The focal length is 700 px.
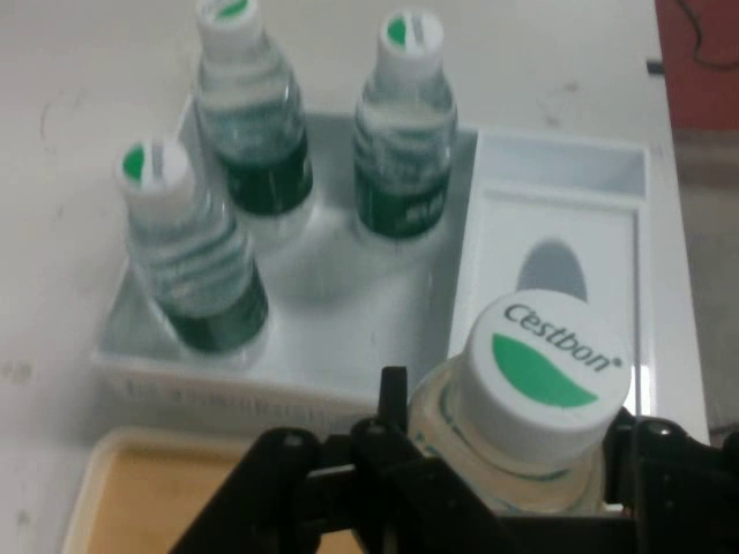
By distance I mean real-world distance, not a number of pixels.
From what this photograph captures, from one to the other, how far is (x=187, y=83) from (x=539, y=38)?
300mm

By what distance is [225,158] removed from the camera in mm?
423

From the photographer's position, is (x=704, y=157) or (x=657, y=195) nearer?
(x=657, y=195)

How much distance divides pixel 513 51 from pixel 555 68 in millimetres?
39

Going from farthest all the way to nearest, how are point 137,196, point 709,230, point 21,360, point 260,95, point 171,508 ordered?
point 709,230 > point 21,360 > point 171,508 > point 260,95 > point 137,196

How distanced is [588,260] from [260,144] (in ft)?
0.666

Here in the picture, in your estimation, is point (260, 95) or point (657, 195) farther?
point (657, 195)

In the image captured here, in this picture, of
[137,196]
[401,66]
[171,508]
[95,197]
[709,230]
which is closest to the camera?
[137,196]

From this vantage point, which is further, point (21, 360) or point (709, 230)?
point (709, 230)

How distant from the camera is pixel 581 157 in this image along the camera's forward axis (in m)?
0.455

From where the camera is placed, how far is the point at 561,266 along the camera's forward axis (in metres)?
0.408

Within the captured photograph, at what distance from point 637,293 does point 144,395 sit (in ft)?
0.960

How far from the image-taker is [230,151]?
41.3 centimetres

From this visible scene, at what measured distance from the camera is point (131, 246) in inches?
13.26

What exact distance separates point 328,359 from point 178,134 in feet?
0.580

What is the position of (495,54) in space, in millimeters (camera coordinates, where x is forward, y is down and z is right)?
(594, -187, 106)

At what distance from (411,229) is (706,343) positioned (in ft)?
2.886

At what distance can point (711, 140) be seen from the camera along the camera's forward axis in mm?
1334

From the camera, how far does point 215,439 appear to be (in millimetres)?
429

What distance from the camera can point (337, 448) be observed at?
0.443ft

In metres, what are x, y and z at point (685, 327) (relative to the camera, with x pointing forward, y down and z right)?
(0.474, 0.034, 0.212)

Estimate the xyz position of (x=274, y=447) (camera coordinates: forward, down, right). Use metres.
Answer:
(0.125, 0.031, -0.017)

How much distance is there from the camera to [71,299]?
0.484m
